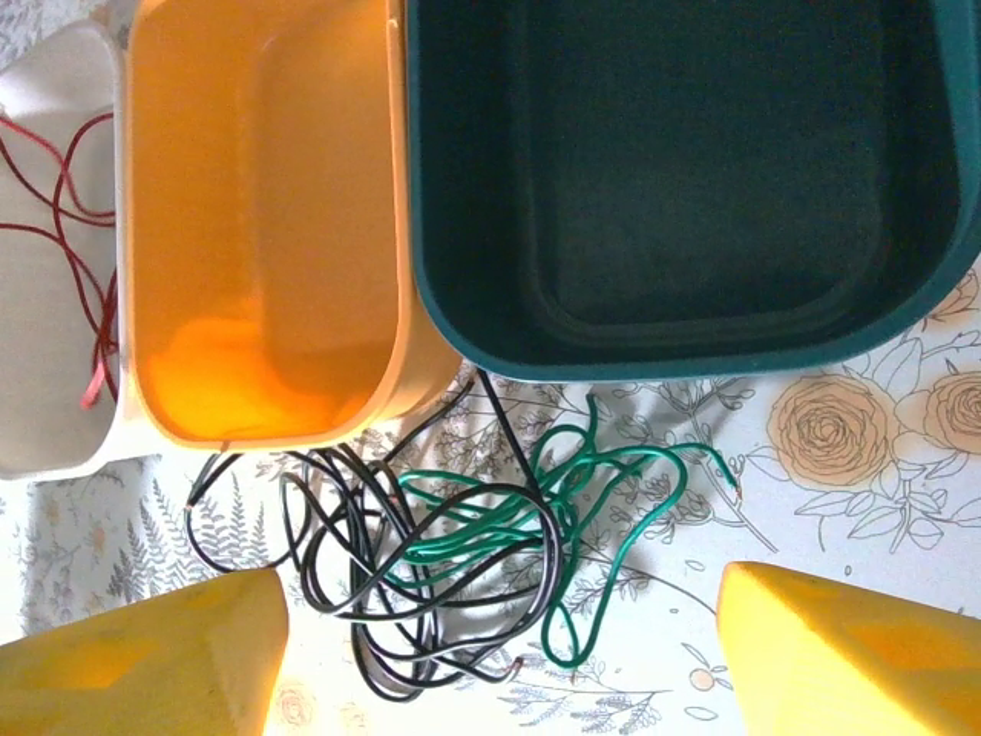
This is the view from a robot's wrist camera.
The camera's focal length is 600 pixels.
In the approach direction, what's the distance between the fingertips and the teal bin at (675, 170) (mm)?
170
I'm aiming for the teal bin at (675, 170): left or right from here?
right
